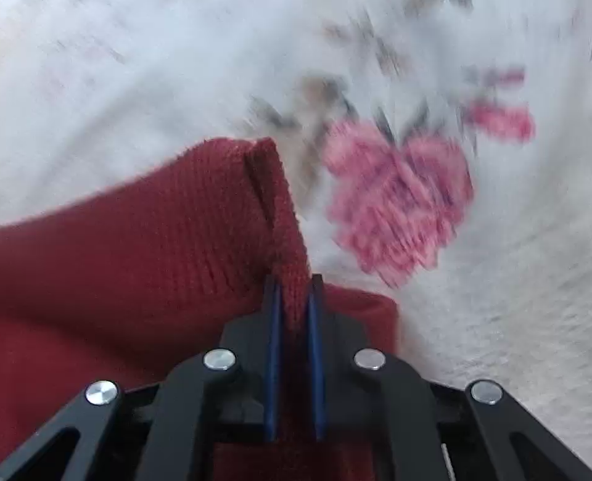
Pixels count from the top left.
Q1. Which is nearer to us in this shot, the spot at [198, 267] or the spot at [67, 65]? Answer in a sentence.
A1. That's the spot at [198, 267].

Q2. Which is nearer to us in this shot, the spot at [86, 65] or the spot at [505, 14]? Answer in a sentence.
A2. That's the spot at [505, 14].

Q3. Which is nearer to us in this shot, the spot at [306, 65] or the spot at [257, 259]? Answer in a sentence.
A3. That's the spot at [257, 259].

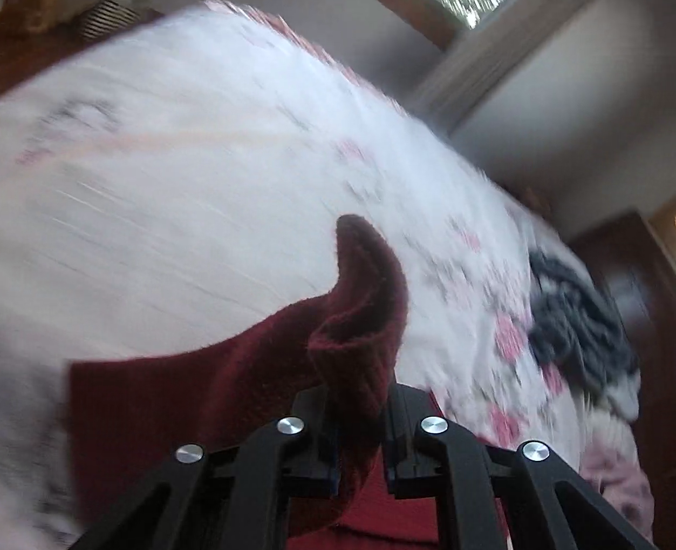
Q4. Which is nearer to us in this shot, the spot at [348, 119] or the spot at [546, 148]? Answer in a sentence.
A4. That's the spot at [348, 119].

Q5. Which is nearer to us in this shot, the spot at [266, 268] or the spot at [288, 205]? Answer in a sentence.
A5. That's the spot at [266, 268].

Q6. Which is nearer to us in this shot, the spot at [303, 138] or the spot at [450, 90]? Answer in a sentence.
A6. That's the spot at [303, 138].

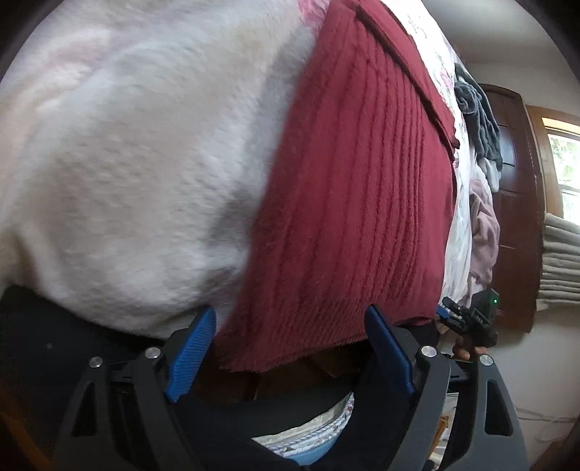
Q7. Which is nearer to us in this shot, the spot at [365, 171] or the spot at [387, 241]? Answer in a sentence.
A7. That's the spot at [365, 171].

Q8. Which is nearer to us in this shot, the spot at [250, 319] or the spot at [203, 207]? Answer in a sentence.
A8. That's the spot at [203, 207].

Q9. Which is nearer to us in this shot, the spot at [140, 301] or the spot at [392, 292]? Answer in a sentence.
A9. That's the spot at [140, 301].

